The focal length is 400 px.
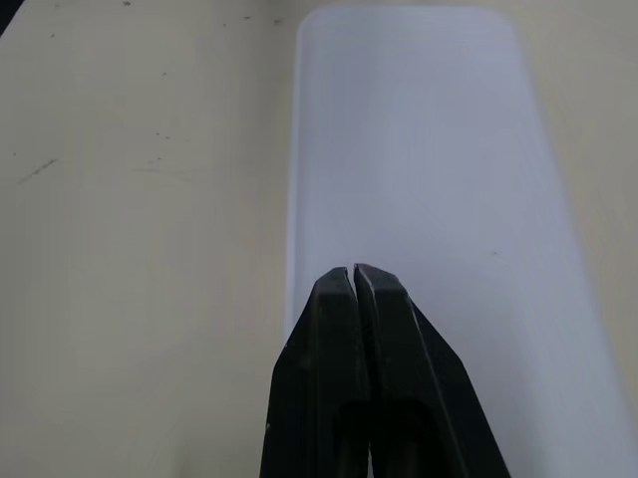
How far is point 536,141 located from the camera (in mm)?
130

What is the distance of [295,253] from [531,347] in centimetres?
6.8

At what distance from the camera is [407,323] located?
0.07 meters

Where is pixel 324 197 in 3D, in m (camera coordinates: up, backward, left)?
(0.012, -0.117, -0.003)

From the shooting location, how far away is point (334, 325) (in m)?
0.07

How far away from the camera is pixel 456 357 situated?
0.220ft

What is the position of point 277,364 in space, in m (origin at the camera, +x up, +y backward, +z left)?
(-0.021, -0.065, 0.006)

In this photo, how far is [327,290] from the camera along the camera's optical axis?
79 mm

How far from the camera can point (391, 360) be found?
63 millimetres

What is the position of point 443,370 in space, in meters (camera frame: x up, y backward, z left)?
(-0.021, -0.063, -0.021)

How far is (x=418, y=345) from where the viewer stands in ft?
0.21

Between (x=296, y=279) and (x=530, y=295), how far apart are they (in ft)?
0.21

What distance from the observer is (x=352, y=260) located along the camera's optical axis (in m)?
0.11

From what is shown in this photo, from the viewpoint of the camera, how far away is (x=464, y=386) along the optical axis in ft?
0.20

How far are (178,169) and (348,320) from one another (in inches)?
4.08

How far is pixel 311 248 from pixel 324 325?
0.139 feet
